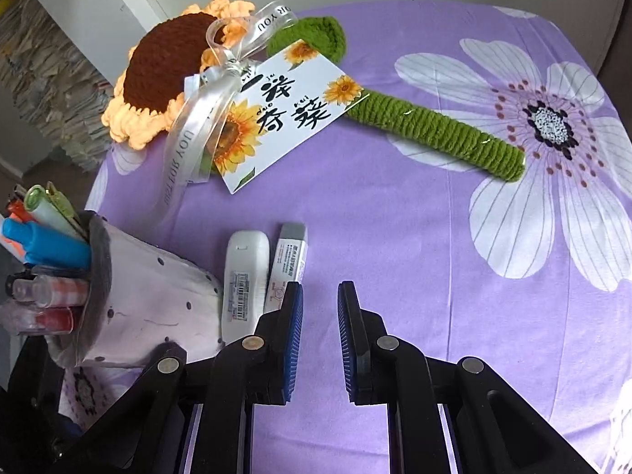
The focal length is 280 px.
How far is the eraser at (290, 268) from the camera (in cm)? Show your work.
Physical span ~ 1.8 cm
Edge pixels: (272, 265), (303, 271)
Apparent span = sqrt((303 - 272)**2 + (271 - 265)**2) = 32 px
Depth = focal length * physical span / apparent span = 280 * 1.8 / 32 = 15.8 cm
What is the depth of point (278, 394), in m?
0.068
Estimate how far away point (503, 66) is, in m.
0.184
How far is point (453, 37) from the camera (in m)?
0.211
